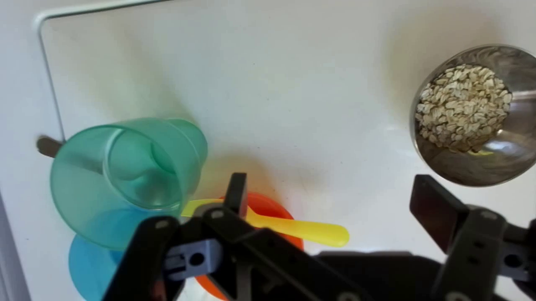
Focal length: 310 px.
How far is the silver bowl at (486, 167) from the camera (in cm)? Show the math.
Real size ≈ 11.9 cm
Edges: (473, 47), (473, 186)
Size in pixels = 186 - 47 = 139 px
Distance = focal length · real size / size in pixels = 310 · 11.9 / 139 = 26.5 cm
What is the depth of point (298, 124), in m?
0.331
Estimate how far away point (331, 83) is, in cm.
32.1
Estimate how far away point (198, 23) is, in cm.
31.5
